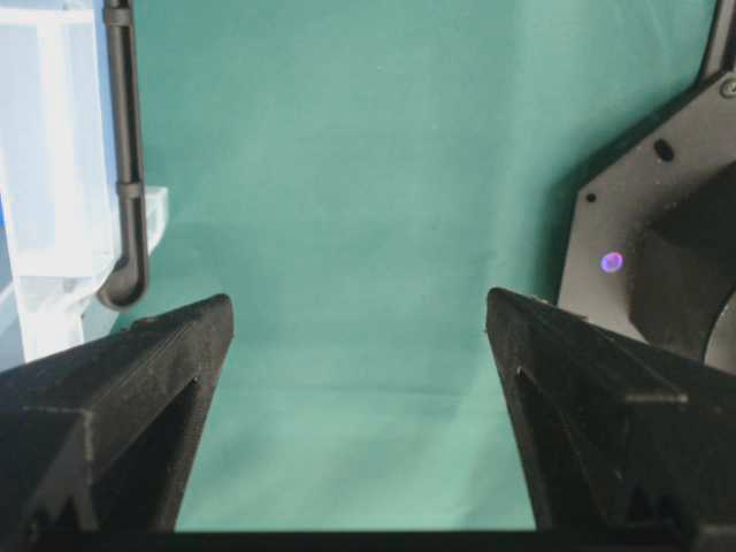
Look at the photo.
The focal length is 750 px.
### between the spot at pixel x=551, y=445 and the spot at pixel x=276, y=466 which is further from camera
spot at pixel x=276, y=466

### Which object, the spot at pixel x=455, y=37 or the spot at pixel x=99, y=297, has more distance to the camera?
spot at pixel x=455, y=37

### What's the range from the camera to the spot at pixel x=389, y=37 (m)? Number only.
0.350

